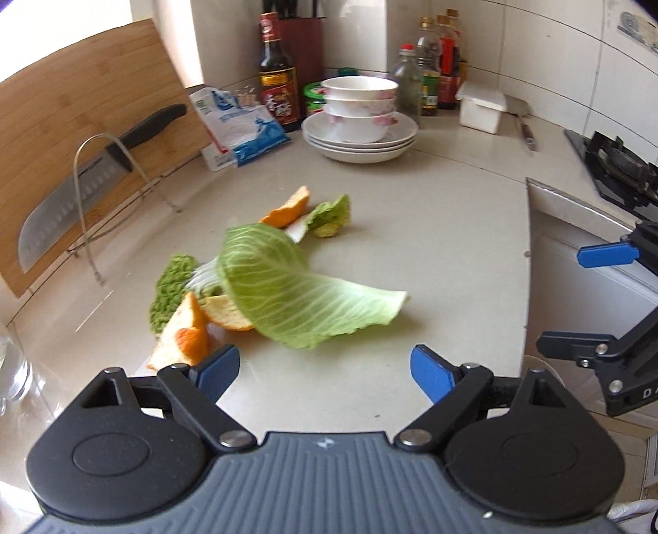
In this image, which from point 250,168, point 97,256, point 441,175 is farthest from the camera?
point 250,168

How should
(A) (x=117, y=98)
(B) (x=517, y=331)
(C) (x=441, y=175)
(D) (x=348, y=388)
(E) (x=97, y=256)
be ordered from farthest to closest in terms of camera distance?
1. (C) (x=441, y=175)
2. (E) (x=97, y=256)
3. (A) (x=117, y=98)
4. (B) (x=517, y=331)
5. (D) (x=348, y=388)

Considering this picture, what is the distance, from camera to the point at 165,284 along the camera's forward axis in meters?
0.27

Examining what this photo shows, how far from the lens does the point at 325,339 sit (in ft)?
0.72

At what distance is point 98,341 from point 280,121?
474 millimetres

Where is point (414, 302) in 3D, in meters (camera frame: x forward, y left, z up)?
(0.262, -0.078, -0.023)

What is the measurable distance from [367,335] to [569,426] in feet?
0.63

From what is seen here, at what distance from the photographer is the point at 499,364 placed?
214 mm

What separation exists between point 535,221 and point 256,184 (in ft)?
1.73

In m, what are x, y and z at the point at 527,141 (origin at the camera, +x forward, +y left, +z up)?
(0.509, -0.437, 0.292)

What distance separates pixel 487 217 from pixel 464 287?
5.27 inches

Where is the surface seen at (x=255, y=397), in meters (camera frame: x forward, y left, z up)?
(0.210, 0.052, -0.089)

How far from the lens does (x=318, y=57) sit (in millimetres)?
522

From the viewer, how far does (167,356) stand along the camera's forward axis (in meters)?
0.21

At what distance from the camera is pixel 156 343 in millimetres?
243

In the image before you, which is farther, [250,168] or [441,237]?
[250,168]

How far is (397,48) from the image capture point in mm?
501

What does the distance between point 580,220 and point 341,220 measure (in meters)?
0.45

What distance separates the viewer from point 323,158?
45.4 cm

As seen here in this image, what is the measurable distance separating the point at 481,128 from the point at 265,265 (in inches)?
22.92

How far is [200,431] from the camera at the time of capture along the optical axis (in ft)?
0.21

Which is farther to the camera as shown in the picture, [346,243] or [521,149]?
[521,149]

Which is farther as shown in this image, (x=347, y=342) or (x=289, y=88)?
(x=289, y=88)
